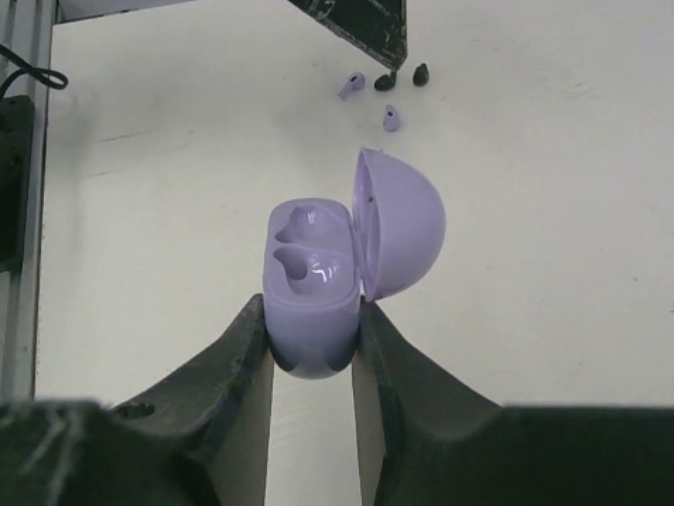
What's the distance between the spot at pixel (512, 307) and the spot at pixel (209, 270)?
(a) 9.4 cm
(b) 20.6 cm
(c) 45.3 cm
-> b
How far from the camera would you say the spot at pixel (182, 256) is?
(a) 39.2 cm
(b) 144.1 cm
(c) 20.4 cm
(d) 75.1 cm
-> a
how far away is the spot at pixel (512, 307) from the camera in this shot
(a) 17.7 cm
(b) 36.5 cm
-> b
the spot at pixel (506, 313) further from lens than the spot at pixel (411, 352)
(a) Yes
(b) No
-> a
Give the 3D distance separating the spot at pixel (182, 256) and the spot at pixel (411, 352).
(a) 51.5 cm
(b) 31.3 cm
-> b
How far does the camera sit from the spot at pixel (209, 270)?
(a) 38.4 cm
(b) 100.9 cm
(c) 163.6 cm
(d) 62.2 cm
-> a
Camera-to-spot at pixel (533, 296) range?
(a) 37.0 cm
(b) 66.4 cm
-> a
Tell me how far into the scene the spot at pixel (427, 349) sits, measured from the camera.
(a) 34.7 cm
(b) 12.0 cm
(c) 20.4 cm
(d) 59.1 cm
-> a
